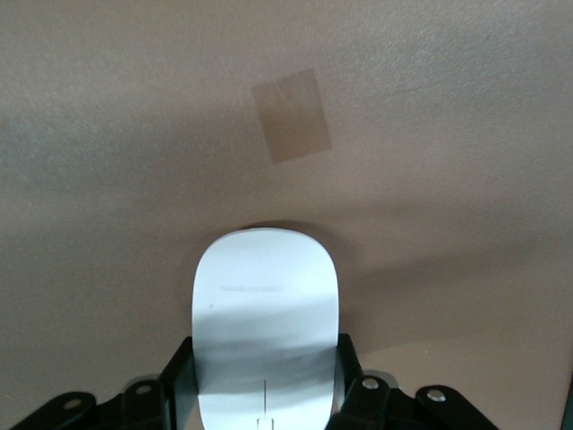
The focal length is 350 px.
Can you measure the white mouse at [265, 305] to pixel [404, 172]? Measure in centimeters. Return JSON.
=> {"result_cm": 7.9}
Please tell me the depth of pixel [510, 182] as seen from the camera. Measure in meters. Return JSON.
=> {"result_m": 0.145}
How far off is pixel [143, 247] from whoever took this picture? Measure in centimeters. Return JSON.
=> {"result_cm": 14.8}
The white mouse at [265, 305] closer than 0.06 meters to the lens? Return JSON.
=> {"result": false}
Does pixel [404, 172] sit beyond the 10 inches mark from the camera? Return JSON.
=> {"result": false}
